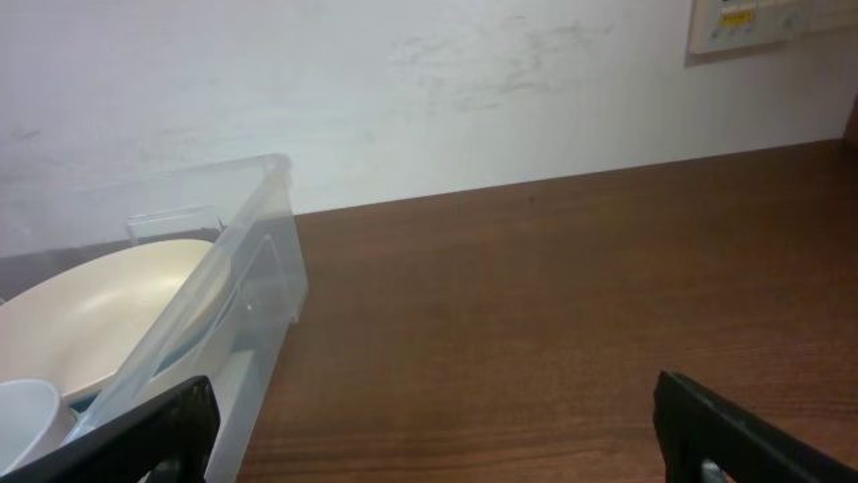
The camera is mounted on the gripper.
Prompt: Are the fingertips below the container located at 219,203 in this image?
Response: Yes

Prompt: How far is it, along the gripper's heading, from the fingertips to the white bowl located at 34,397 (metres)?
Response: 0.067m

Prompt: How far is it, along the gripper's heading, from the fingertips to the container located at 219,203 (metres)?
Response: 0.333m

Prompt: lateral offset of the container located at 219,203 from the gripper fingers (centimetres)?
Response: Left 20.7cm

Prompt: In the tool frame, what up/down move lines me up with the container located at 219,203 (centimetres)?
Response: Down 7.4cm

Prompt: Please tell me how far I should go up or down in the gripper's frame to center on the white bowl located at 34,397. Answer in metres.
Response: Down 0.067m

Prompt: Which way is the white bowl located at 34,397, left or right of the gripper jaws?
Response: Left

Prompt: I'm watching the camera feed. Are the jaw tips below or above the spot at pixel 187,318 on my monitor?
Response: Below

